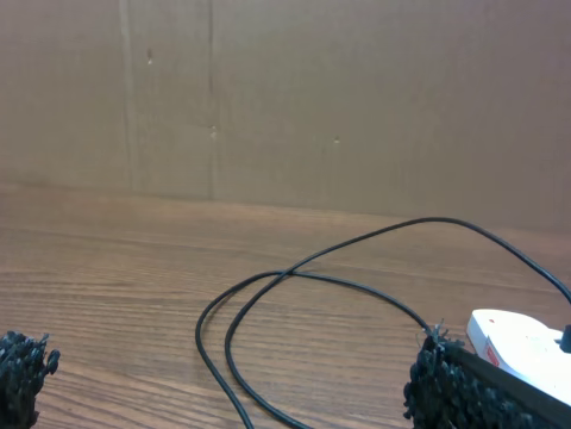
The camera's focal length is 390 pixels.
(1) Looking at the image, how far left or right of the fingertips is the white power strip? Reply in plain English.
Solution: It comes to 8.3 inches right.
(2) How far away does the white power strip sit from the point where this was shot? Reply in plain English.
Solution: 11.3 inches, roughly.
